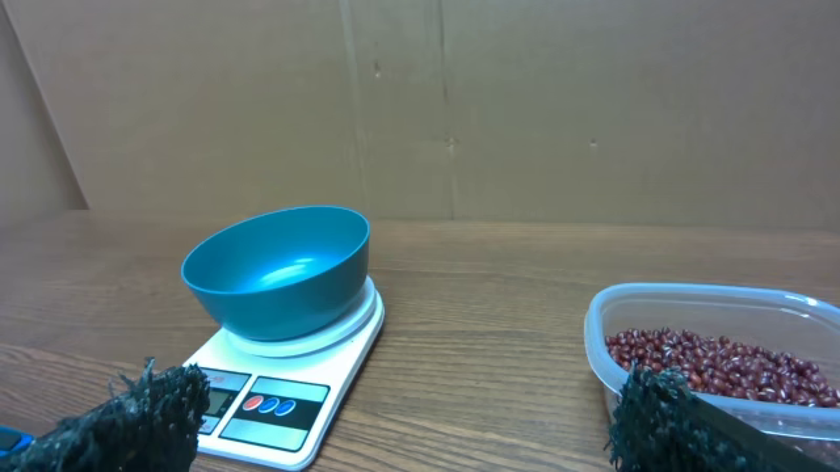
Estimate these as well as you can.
Relative to the deep bright-blue round bowl @ (276, 273), is steering to the left a move toward or away from it? toward
Which way, left or right, should the robot turn its wrist to bring the deep bright-blue round bowl @ (276, 273) to the middle of the picture? left
